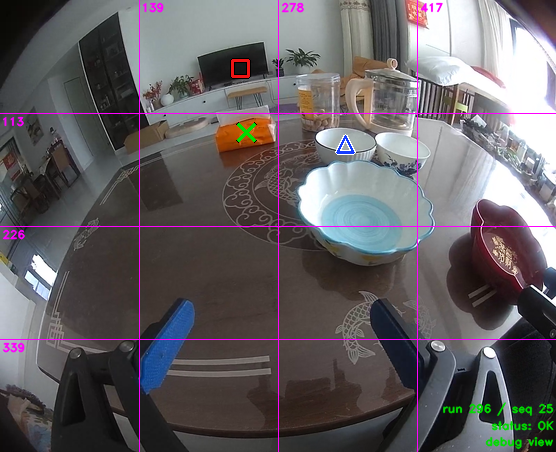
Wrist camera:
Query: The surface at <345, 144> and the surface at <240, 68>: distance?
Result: 2715 millimetres
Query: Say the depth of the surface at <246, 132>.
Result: 464 millimetres
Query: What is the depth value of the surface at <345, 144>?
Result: 377 millimetres
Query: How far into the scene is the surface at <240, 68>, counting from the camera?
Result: 2075 millimetres
